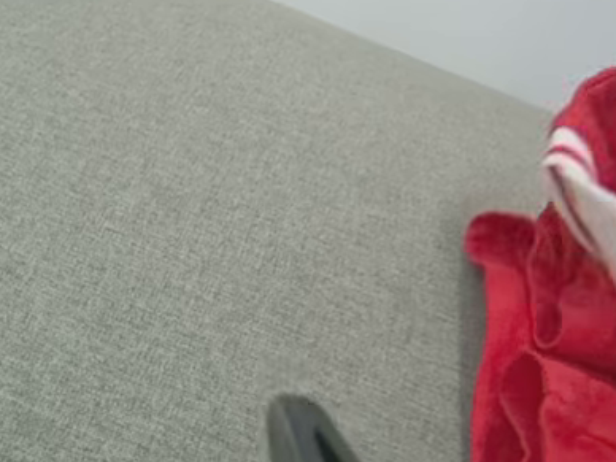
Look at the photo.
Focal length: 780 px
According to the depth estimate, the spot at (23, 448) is 16.4 centimetres from the camera.
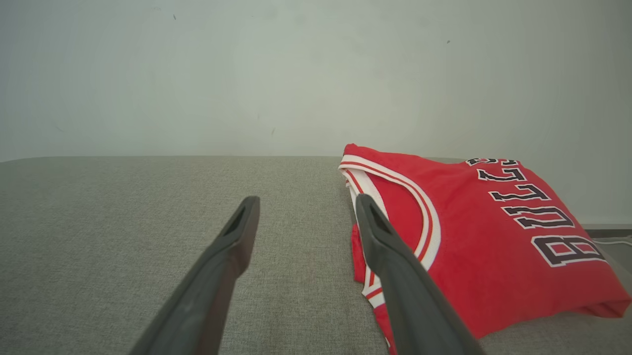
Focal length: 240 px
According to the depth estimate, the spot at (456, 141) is 52.0 centimetres from the camera.
